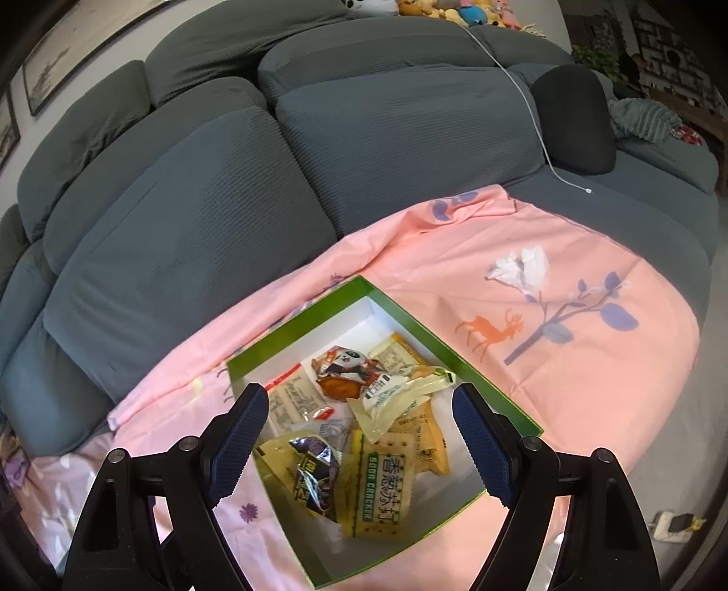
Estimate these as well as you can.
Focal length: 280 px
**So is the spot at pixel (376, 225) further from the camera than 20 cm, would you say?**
Yep

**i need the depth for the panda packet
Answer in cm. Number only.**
27.0

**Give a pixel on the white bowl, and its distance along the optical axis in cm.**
No white bowl in view

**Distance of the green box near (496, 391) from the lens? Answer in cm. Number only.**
19.1

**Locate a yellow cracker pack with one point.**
(382, 491)

